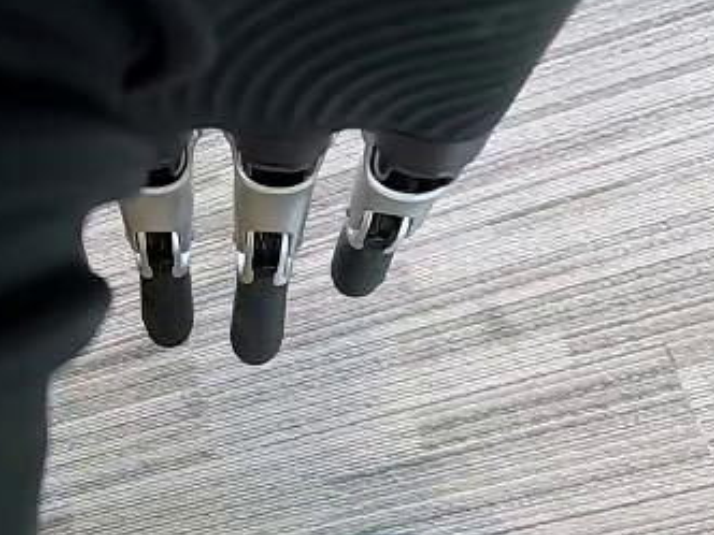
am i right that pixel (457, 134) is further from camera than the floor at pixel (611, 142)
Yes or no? no
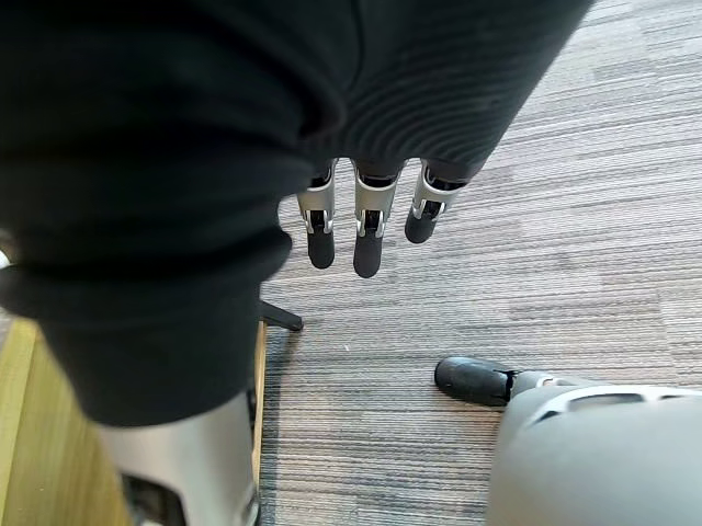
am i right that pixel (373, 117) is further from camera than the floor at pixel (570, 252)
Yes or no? no
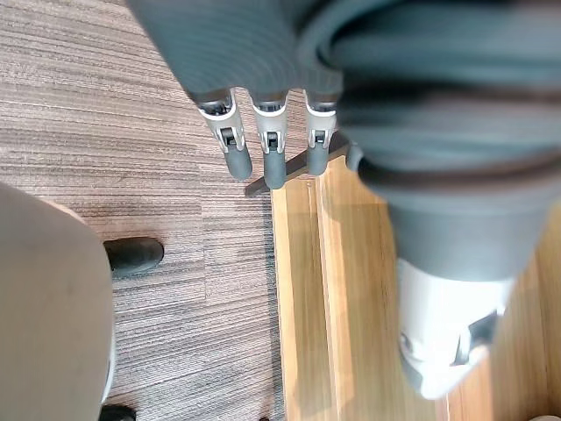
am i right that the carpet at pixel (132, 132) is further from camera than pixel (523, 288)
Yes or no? yes
